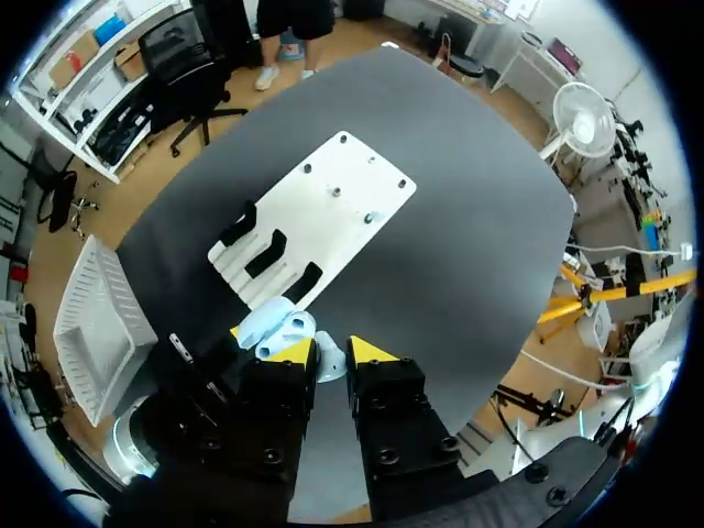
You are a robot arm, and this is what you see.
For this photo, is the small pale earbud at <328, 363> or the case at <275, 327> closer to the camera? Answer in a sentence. The small pale earbud at <328, 363> and the case at <275, 327> differ in depth, and the closer of them is the small pale earbud.
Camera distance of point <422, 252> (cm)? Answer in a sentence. The distance from the camera to point <422, 252> is 32.0 cm.
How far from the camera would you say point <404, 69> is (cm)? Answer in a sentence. The distance from the camera to point <404, 69> comes out to 41.6 cm.
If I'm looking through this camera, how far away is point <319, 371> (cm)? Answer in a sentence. The z-distance from the camera to point <319, 371> is 10.7 cm.
